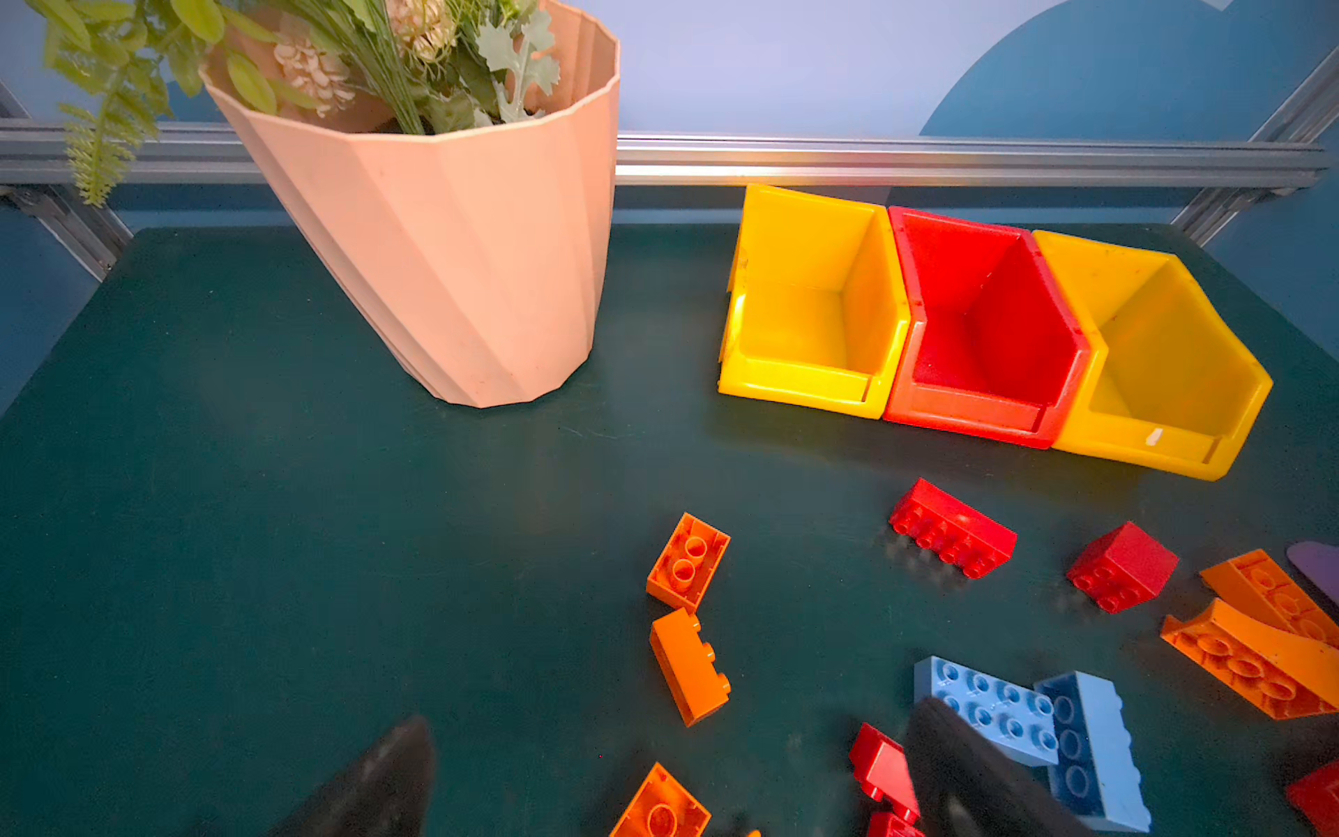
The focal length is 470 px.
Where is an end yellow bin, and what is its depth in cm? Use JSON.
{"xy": [1174, 388], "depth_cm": 35.7}
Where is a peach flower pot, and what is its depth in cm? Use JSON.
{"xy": [457, 228], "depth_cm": 22.0}
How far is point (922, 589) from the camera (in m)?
0.30
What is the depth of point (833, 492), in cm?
33.5
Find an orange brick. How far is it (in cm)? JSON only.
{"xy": [685, 658], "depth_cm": 23.8}
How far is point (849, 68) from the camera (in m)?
0.41
